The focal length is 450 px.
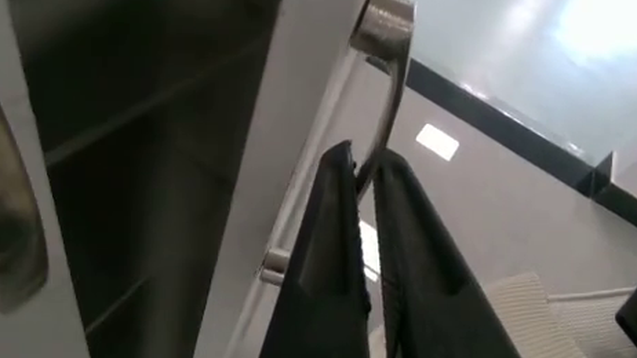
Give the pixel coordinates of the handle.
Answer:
(385, 28)

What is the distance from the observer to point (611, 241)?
2.266 ft

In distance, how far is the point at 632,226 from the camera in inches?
26.53

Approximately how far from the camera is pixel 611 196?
707mm

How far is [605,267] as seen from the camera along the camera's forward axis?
0.661 meters

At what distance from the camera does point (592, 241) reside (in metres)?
0.710
